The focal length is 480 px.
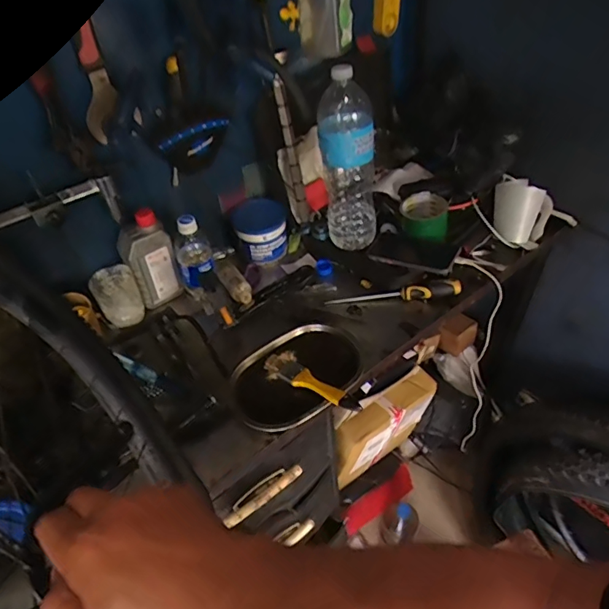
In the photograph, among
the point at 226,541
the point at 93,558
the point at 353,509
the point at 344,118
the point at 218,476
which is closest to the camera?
the point at 93,558

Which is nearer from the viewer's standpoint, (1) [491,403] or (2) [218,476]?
(2) [218,476]

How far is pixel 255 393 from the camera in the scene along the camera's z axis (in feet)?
2.41

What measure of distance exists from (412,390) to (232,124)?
0.73 meters

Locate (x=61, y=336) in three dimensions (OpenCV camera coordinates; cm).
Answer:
(-27.0, 3.5, 53.3)

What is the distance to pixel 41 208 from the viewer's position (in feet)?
2.25

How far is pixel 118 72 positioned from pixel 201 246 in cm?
29.2

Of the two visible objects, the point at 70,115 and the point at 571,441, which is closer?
the point at 70,115

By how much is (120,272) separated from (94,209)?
0.11 m

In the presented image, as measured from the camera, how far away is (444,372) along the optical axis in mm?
1251

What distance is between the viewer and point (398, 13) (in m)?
0.93

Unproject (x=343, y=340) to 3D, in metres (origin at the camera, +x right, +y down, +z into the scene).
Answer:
(0.064, 0.059, 0.785)

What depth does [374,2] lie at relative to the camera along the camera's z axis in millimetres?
911

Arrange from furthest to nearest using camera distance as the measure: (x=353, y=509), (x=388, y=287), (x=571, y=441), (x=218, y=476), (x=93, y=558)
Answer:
(x=353, y=509)
(x=571, y=441)
(x=388, y=287)
(x=218, y=476)
(x=93, y=558)

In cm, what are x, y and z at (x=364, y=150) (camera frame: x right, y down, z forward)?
(9.6, -24.7, 77.3)

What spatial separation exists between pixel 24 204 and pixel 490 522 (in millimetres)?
1247

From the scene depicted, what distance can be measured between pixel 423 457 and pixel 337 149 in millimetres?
1088

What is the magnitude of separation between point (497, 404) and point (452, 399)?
0.18 meters

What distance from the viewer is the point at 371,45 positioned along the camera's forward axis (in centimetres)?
94.6

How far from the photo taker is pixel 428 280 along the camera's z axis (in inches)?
33.46

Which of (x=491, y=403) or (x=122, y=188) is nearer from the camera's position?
(x=122, y=188)

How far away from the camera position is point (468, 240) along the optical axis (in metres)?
0.92

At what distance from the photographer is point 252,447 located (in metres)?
0.69
